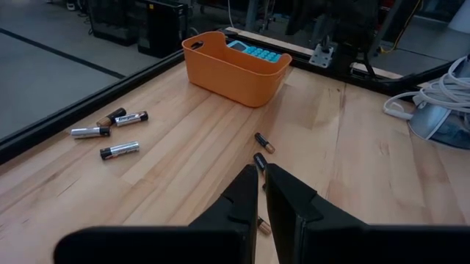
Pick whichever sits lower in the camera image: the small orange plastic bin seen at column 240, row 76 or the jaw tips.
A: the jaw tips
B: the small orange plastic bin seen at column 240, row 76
A
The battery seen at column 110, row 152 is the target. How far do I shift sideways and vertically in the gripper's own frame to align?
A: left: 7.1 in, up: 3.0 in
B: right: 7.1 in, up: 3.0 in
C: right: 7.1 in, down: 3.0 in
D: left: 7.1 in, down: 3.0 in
D
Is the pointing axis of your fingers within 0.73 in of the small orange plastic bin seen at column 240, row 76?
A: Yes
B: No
A
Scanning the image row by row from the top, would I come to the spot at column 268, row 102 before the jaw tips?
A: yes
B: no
A
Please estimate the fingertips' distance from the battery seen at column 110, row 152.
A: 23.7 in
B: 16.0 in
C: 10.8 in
C
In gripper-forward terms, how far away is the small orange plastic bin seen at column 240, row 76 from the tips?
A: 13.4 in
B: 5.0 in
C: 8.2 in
A
